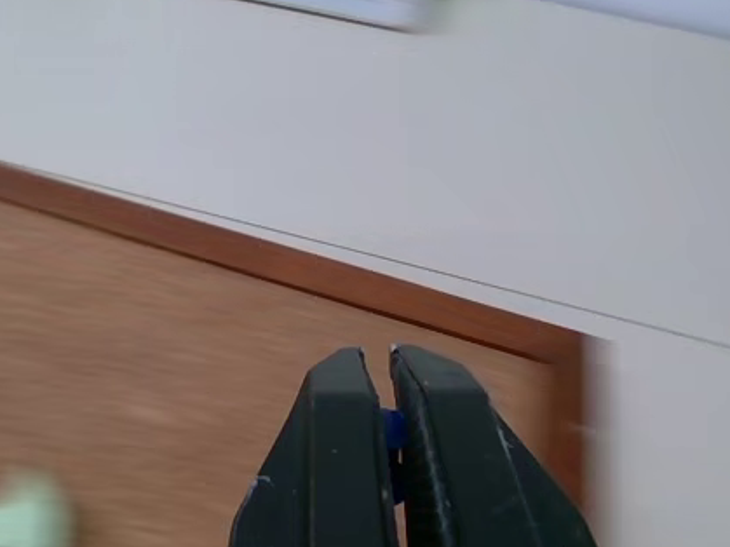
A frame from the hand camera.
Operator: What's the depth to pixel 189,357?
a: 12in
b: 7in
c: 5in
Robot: b: 7in
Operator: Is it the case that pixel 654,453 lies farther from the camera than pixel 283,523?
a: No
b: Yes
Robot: b: Yes
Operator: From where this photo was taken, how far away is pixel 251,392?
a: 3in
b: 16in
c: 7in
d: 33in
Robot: c: 7in
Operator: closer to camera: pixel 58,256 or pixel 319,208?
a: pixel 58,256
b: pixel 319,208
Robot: a: pixel 58,256
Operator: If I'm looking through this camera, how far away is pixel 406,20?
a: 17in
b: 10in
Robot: a: 17in
